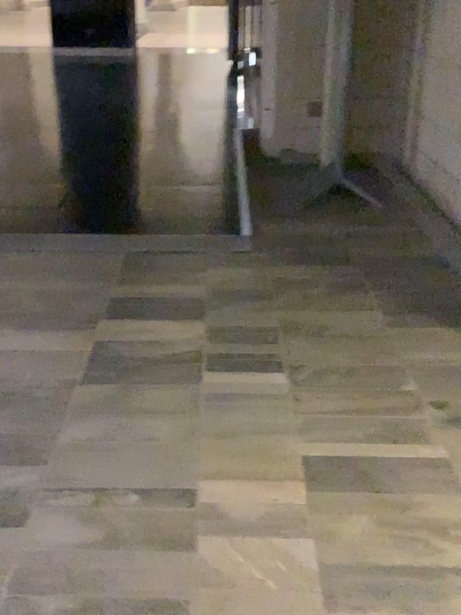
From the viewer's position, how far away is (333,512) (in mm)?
2329

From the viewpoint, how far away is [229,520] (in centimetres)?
229

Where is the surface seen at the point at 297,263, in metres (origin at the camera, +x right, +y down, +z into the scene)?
(0.34, -0.22, 4.32)

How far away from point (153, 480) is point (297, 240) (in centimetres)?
245

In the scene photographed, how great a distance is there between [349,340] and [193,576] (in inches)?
61.0

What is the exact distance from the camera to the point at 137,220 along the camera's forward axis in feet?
16.2

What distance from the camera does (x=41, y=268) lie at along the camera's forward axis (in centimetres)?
422

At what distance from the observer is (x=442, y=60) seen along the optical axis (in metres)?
5.02

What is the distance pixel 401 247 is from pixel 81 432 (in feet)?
7.93

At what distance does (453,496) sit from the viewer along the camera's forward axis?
241 cm

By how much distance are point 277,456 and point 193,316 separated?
1151 mm

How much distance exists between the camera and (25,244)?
4.62m

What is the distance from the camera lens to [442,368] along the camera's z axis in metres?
3.19

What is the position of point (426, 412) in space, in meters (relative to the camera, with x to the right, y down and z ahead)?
(0.65, 0.35, 2.87)

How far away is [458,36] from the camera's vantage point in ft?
15.7

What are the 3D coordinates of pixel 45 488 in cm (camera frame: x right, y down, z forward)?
(-53, 52, 241)
